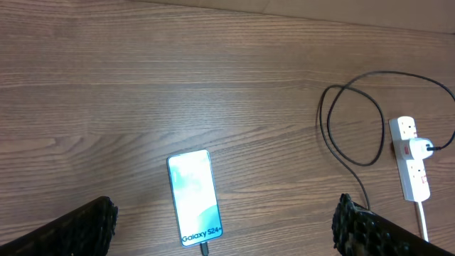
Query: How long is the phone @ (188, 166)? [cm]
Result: 15.8
